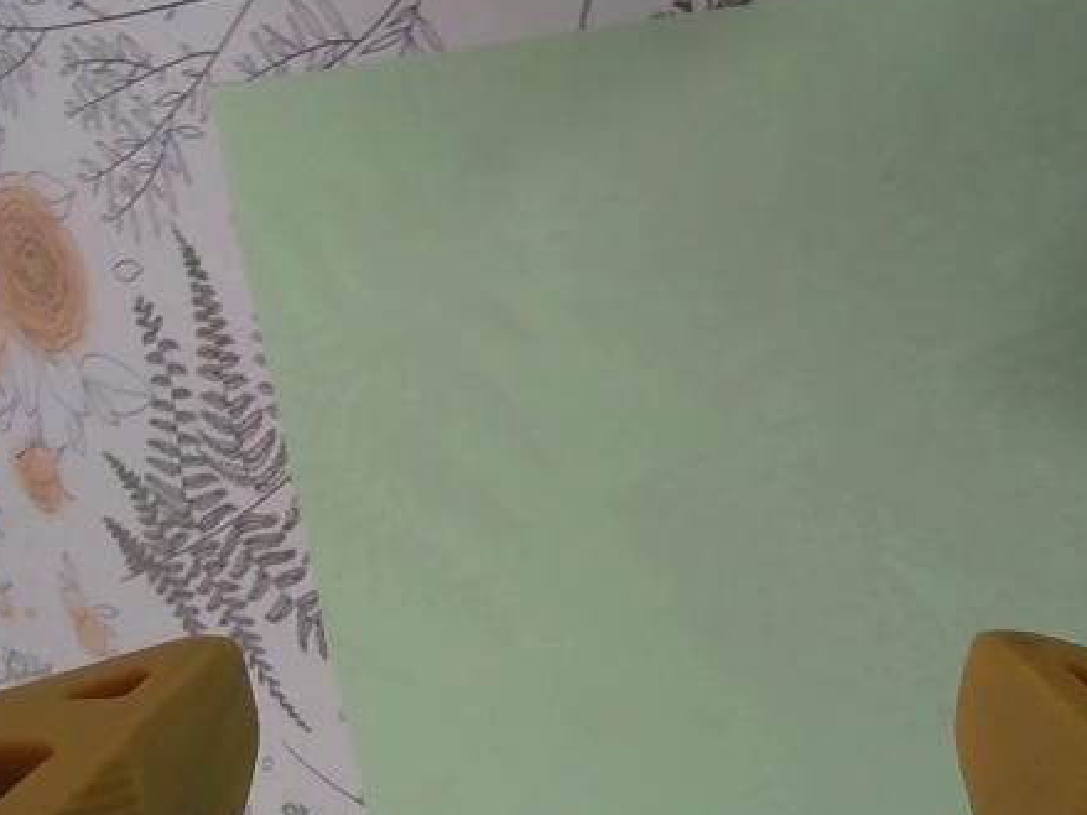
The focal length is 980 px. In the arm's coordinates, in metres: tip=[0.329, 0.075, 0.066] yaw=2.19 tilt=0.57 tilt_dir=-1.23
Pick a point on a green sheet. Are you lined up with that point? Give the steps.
Green sheet: at (734, 360)
Going straight down, the gripper lands at: (804, 475)
Error right in the image: about -0.011 m
Error up in the image: about 0.015 m
Image right, in the arm's axes = (cos(yaw), sin(yaw)) = (cos(2.19), sin(2.19)) = (-0.580, 0.814)
Image up, in the arm's axes = (-sin(yaw), cos(yaw)) = (-0.814, -0.580)
Move = error right * image right + error up * image up = -0.011 * (-0.580, 0.814) + 0.015 * (-0.814, -0.580) = (-0.006, -0.018) m
Target = tip + move = (0.329, 0.075) + (-0.006, -0.018) = (0.323, 0.057) m
Length of the move = sqrt((-0.006)^2 + (-0.018)^2) = 0.019 m
Lined up (within 0.02 m)? 0.019 < 0.02, so yes
